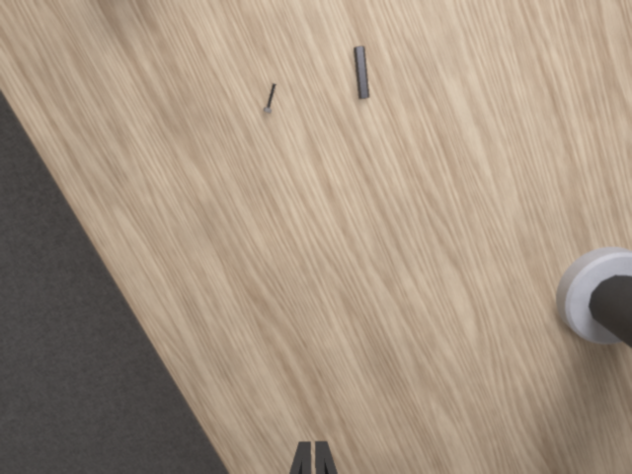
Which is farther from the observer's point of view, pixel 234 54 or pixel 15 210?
pixel 15 210

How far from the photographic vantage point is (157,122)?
397 millimetres

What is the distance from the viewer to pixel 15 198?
1252mm

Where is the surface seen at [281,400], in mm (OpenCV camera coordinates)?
(-34, 164, 472)

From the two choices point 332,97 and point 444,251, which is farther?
point 444,251

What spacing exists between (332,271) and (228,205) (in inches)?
4.37

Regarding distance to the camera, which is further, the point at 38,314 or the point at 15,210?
the point at 38,314

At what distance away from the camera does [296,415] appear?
1.564 ft

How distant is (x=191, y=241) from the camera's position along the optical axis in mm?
426

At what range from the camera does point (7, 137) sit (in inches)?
47.58

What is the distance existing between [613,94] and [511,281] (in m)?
0.181

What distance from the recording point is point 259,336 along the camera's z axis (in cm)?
45.2

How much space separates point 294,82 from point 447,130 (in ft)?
0.445

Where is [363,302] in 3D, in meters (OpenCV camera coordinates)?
(0.045, 0.062, 0.444)

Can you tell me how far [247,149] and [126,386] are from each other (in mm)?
1241

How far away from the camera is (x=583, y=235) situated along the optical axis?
42.7 centimetres

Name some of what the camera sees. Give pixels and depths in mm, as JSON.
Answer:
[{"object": "bolt", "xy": [270, 100], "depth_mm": 389}]

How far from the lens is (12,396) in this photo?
4.642 feet
